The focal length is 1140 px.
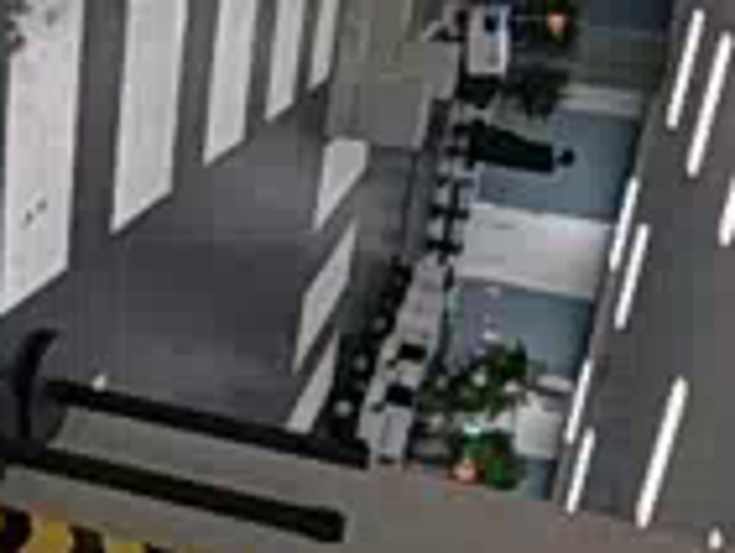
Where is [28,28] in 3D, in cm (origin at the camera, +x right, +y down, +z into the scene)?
(-76.3, -56.0, 247.7)

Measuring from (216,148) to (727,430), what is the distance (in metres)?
4.332

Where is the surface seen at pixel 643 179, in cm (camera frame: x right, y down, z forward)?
(301.5, -107.2, 1364.6)

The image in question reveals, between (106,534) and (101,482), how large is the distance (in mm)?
205

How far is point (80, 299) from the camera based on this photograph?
10.317 feet

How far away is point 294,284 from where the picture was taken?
21.820 ft

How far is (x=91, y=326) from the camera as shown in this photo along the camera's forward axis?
10.694ft

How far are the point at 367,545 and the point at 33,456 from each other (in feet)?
2.868

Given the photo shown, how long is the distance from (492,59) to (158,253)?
411.03 inches

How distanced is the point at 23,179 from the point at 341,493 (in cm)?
123.2

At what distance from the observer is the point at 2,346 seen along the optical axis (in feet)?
8.682

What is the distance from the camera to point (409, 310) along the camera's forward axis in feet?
39.528

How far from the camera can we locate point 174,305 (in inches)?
163.31

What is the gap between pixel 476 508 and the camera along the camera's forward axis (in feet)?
10.276

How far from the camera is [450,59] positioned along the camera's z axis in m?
8.446

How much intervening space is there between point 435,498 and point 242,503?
0.836m

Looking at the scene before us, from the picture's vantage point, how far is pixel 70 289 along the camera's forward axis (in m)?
3.038

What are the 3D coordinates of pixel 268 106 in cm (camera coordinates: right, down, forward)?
(-45.8, -75.1, 507.2)
